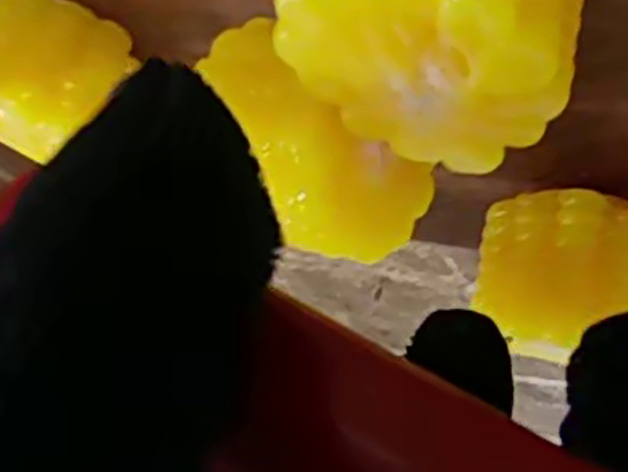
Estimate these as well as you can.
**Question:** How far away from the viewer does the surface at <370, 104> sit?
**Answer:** I'd estimate 14.9cm.

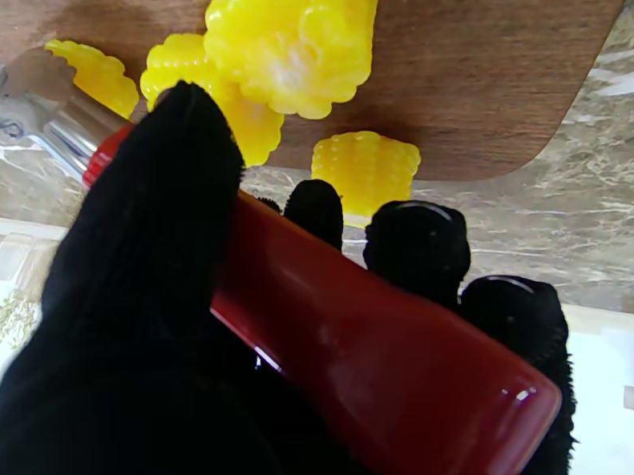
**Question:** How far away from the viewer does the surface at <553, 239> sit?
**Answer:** I'd estimate 28.4cm.

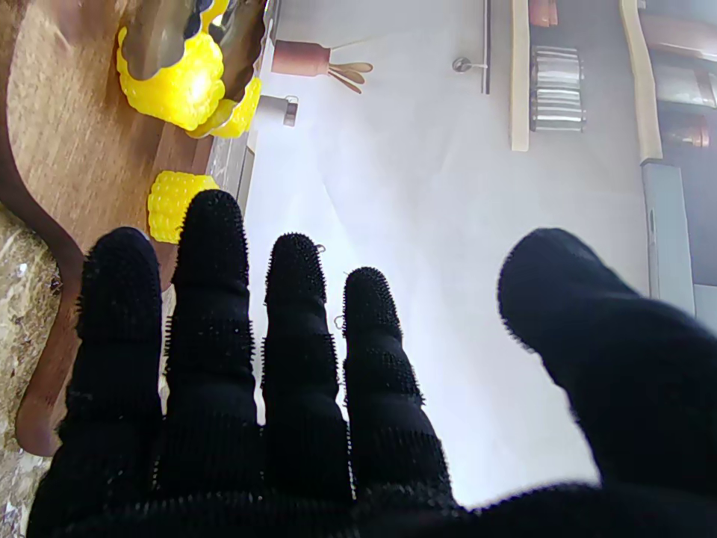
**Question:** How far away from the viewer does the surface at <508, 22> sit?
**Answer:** I'd estimate 73.3cm.

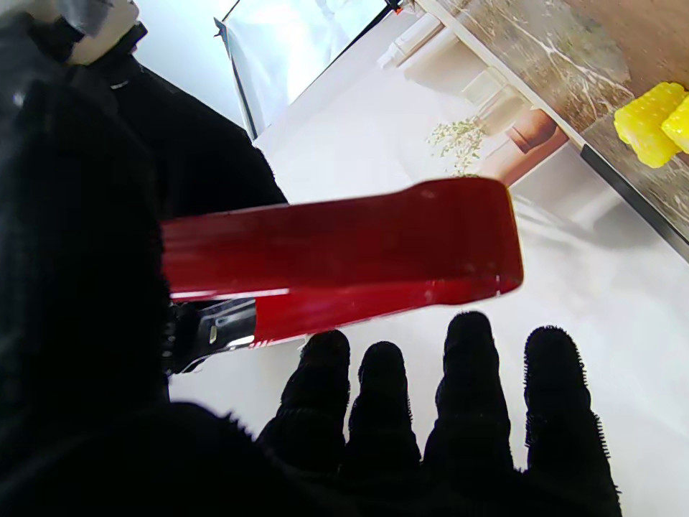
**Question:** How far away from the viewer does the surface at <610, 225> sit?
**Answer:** I'd estimate 57.3cm.

